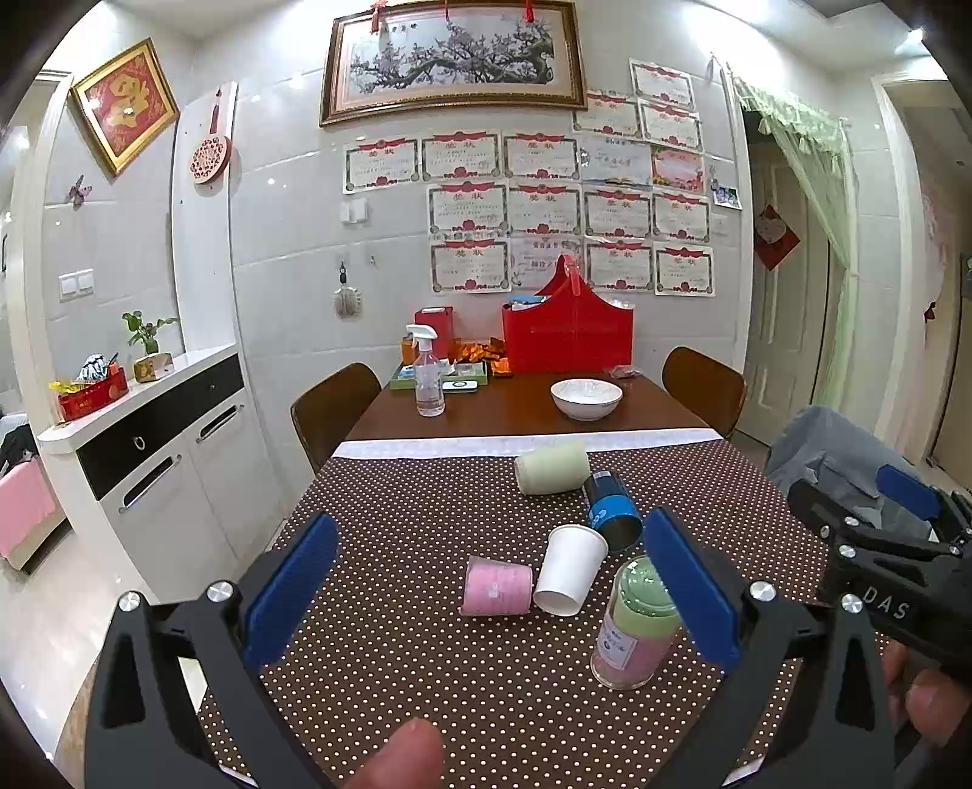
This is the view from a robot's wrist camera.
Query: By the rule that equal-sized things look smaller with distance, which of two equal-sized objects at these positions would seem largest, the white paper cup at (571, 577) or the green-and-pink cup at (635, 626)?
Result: the green-and-pink cup
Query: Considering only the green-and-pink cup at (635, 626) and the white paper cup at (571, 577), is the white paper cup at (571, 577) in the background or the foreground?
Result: the background
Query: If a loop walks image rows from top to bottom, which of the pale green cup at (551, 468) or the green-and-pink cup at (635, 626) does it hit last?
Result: the green-and-pink cup
